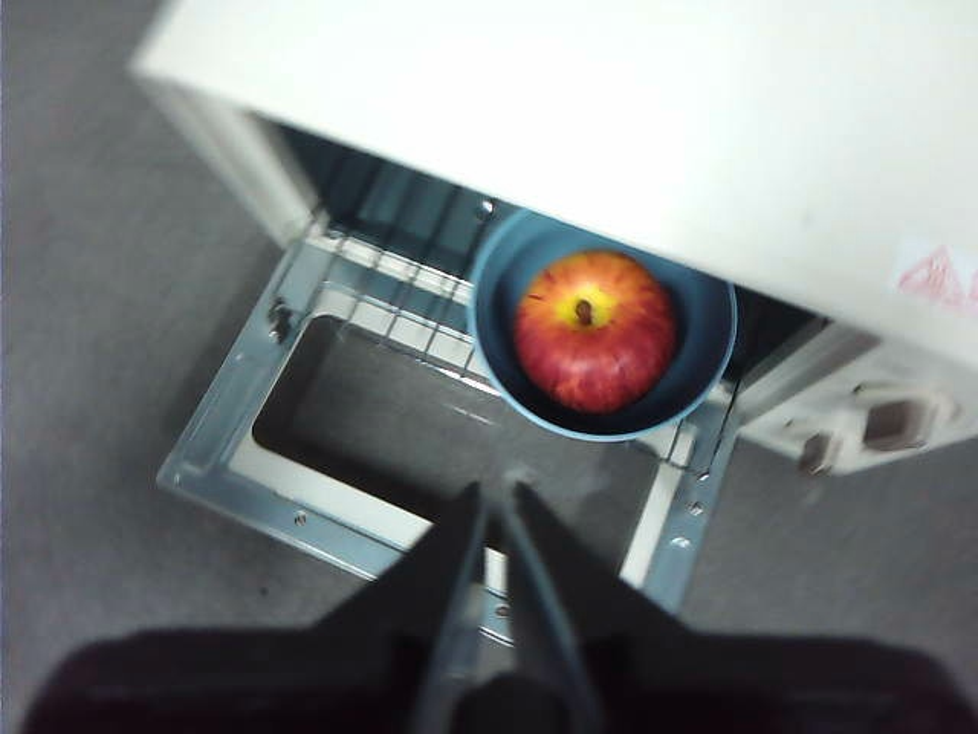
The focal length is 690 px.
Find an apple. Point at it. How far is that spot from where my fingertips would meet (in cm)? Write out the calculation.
Where the fingertips would meet: at (500, 497), depth ~ 13.4 cm
Apple: at (596, 321), depth ~ 29.8 cm
Ahead = object depth - fingertip depth = 29.8 - 13.4 = 16.4 cm
Right of the fingertips ~ 4.1 cm
Down from the fingertips ~ -4.4 cm
Straight-line distance = sqrt(ahead**2 + right**2 + down**2) = sqrt(16.4**2 + 4.1**2 + (-4.4)**2) = 17.5 cm
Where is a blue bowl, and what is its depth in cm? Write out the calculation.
Location: (527, 240)
Opposite edges: (473, 297), (715, 382)
Size in pixels = sqrt((715 - 473)**2 + (382 - 297)**2) = 256 px
Physical size ~ 11.2 cm
Depth = focal length * physical size / size in pixels = 690 * 11.2 / 256 = 30.2 cm
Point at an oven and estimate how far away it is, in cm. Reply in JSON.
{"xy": [358, 126], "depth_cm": 25.5}
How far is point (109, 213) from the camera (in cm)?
47.5
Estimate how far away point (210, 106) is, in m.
0.269
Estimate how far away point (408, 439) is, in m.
0.432
